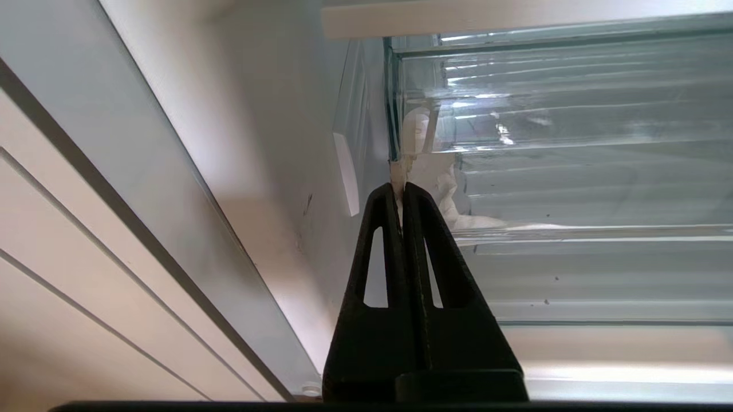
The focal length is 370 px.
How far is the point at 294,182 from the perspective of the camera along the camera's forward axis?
0.385 ft

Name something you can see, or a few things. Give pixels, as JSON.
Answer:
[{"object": "white scrap", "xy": [440, 182]}]

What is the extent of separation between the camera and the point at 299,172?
0.396 feet

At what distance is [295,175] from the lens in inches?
4.65
